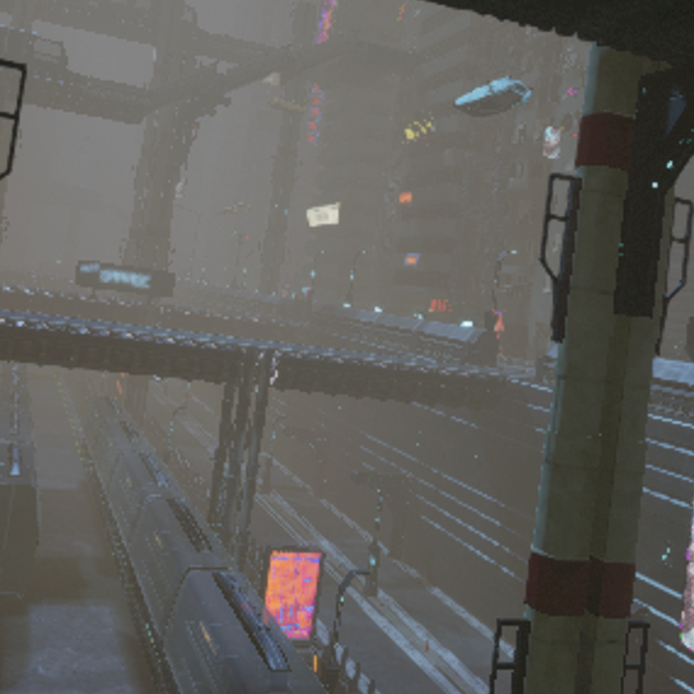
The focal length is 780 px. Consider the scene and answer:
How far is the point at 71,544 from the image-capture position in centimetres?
4433

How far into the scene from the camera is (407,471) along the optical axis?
4948 centimetres

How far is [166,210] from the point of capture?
71613 mm

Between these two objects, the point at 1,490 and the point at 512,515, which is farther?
the point at 512,515

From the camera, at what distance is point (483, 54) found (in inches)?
2551

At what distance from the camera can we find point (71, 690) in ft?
98.4

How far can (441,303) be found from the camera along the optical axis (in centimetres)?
7109

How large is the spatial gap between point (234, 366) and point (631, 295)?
21.6 meters

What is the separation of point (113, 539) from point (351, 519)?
19887 millimetres

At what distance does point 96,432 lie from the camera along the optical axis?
172 ft

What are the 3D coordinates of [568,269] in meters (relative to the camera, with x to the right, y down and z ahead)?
(4.42, -1.72, 16.63)

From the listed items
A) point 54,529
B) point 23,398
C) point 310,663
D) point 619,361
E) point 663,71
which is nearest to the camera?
point 663,71

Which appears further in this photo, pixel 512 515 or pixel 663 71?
pixel 512 515

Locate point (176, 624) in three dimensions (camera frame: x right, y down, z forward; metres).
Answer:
(-5.95, 9.20, 27.39)

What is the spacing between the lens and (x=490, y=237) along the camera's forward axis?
65680mm

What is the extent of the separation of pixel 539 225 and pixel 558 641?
163 ft

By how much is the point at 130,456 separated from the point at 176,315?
2277cm

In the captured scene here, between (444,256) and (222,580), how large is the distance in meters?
44.9

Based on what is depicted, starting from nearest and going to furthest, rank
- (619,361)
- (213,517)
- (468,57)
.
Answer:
(619,361)
(213,517)
(468,57)

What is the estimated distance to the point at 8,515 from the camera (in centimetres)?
3369

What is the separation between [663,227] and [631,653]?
20618 mm

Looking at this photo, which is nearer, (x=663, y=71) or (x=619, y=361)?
(x=663, y=71)

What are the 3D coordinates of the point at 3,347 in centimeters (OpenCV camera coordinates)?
(-1432, -7, 3105)
